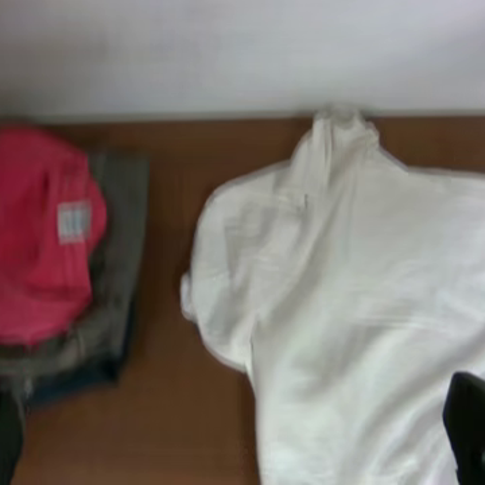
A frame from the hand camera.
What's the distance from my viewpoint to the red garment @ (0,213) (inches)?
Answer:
17.5 inches
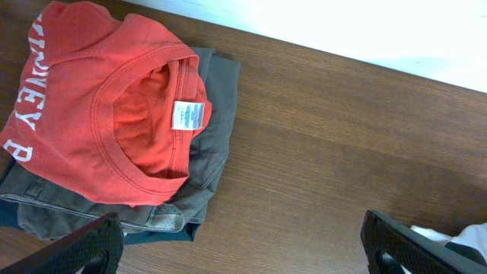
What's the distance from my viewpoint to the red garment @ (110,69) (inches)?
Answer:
11.2 inches
